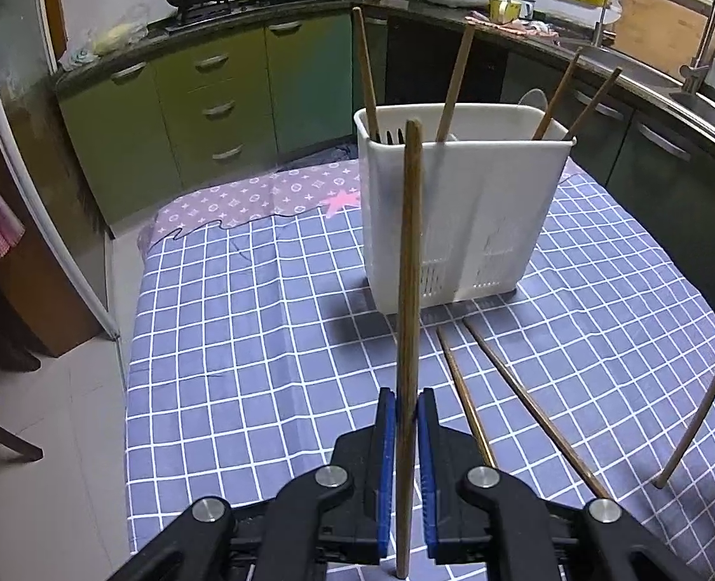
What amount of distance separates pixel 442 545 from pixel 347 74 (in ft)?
6.24

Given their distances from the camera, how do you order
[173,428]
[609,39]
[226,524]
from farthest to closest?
[609,39] → [173,428] → [226,524]

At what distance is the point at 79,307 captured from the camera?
1.11m

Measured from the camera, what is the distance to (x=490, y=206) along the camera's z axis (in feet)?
0.83

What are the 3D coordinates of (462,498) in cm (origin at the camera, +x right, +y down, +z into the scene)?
(2.1, 4.3, 7.0)

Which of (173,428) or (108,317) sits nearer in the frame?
(173,428)

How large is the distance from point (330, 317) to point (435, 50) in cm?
117.7

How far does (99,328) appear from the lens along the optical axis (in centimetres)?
121.6

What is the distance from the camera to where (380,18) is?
127.3 centimetres

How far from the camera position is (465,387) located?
0.912 feet

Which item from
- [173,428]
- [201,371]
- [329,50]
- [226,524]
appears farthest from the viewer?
[329,50]

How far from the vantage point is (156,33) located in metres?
1.24

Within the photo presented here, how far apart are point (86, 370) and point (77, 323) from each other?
6.56 inches

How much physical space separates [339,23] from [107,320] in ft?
4.89

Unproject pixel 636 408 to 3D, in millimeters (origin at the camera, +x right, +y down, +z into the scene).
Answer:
(228, 97, 252)

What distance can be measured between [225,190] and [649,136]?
0.82 m

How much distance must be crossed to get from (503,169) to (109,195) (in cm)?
173.3

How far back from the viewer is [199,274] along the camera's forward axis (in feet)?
1.23

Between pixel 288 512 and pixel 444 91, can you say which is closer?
pixel 288 512

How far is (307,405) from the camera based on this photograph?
0.28 m

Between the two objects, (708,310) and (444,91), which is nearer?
(708,310)

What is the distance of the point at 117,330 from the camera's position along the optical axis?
121.4cm

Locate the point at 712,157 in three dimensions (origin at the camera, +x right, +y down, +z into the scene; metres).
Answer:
(0.696, -0.283, 0.506)
